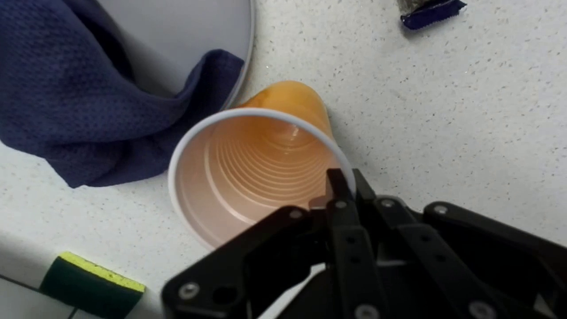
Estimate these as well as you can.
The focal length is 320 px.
**which of the spot at (177,223) and the spot at (269,45) does the camera see from farther away**
The spot at (177,223) is further.

**What's the depth of the spot at (486,215) in this frame? I need it in centimetres.**
About 35.2 cm.

**camera to the spot at (548,116) distance pls
I need it in centimetres.**
I'd estimate 29.6 cm.

**Which one is closer to the lens, the spot at (351,245) or the spot at (33,175), in this image?**
The spot at (351,245) is closer to the camera.

**Find the depth of the spot at (539,78). I need it in centimetres.**
The camera is 28.0 cm from the spot at (539,78).

